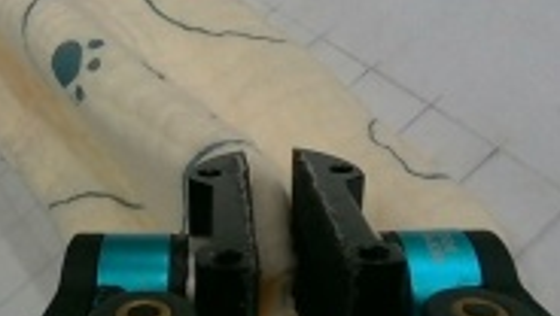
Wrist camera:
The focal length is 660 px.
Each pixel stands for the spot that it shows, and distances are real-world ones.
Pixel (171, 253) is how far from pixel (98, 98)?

6.2 centimeters.

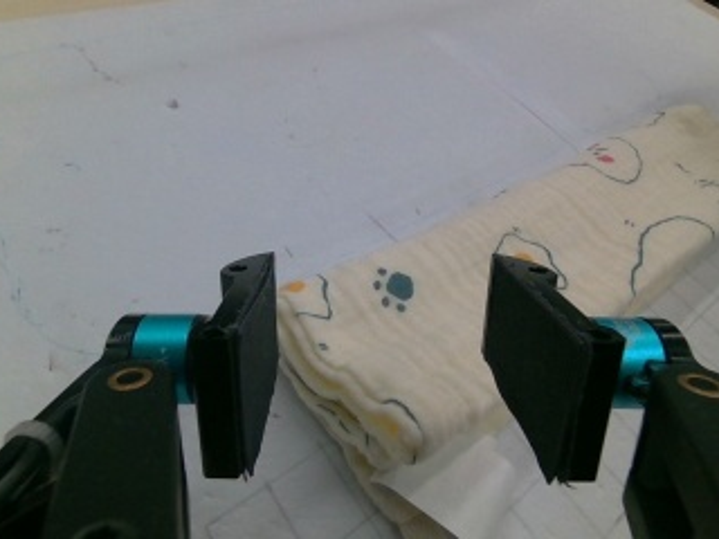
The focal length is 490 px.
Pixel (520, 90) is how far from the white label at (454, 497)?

26.2 centimeters.

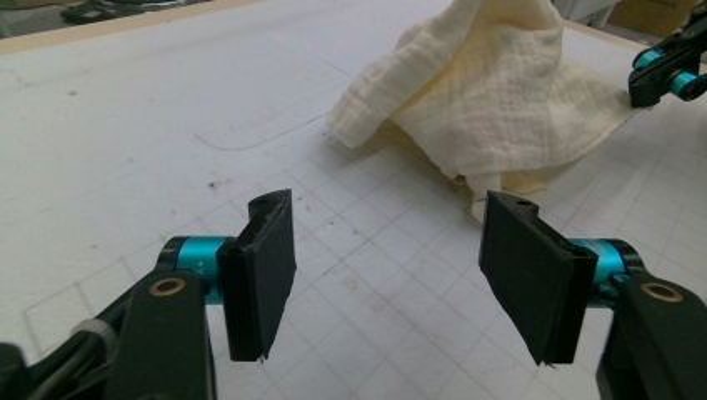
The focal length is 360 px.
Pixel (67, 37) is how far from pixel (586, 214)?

45.4 centimeters.

